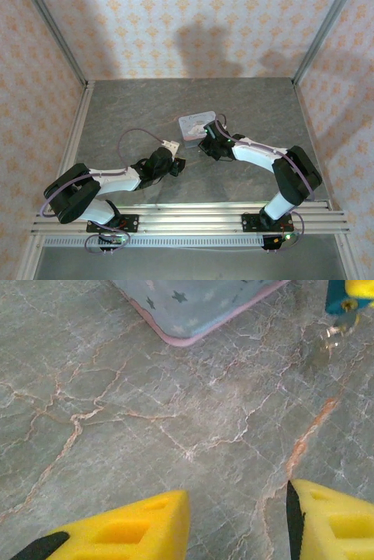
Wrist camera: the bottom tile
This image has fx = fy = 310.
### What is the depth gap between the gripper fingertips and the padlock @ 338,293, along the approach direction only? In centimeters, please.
roughly 7.7 cm

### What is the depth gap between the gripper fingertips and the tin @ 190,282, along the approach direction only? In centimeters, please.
roughly 5.5 cm

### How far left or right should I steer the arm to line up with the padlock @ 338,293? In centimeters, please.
right 4.6 cm

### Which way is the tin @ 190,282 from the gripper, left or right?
left

